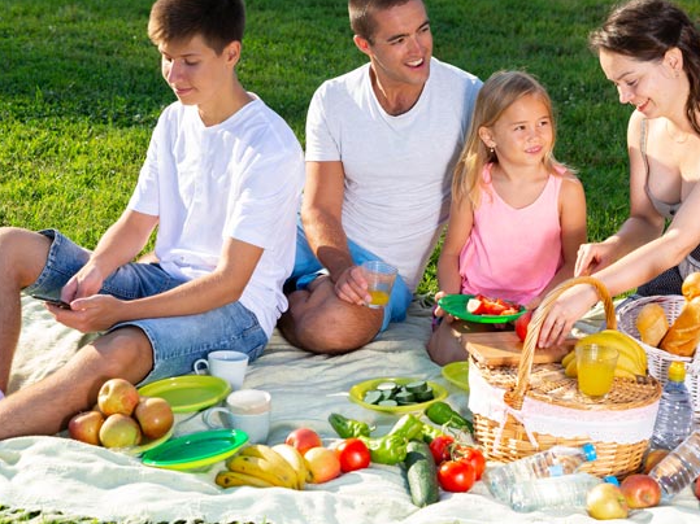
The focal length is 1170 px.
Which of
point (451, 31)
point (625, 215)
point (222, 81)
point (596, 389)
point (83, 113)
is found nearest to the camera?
point (596, 389)

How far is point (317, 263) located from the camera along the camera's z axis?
5.98 meters

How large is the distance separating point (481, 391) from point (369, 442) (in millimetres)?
480

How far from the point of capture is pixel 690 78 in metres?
5.03

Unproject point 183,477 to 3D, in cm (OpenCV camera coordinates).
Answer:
(-60, 78, 424)

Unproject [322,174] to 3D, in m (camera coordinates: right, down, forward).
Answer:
(-0.14, -0.44, 5.88)

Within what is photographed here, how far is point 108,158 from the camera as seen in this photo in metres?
8.32

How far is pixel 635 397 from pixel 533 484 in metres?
0.50

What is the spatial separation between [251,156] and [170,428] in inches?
48.8

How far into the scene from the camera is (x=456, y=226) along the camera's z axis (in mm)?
5684

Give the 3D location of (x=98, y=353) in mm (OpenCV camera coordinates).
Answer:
(-1007, 366, 4689)

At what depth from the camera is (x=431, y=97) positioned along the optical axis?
578 cm

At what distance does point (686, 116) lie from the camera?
512 cm

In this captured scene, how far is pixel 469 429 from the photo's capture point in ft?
15.7

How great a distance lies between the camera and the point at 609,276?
4.71 m

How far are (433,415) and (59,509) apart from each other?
5.27 ft

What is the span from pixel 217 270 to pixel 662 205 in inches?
84.0

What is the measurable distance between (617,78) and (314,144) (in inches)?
63.3

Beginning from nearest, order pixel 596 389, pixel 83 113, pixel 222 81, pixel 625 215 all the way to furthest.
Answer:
pixel 596 389 < pixel 222 81 < pixel 625 215 < pixel 83 113

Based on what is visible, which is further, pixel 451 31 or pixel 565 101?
pixel 451 31

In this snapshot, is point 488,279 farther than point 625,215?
No

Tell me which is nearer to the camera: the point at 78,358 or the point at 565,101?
the point at 78,358

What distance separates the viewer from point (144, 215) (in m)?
5.38
